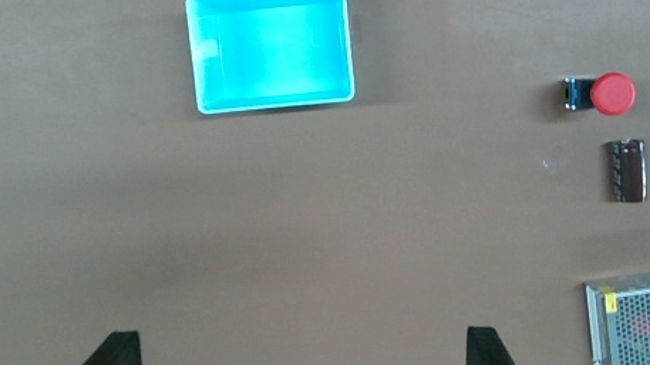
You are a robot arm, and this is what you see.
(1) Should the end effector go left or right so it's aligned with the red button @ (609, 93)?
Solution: right
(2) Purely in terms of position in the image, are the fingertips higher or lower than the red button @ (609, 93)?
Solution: lower
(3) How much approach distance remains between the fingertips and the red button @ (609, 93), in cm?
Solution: 32.3 centimeters
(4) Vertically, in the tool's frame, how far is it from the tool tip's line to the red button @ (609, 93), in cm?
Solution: 7.0 centimeters up
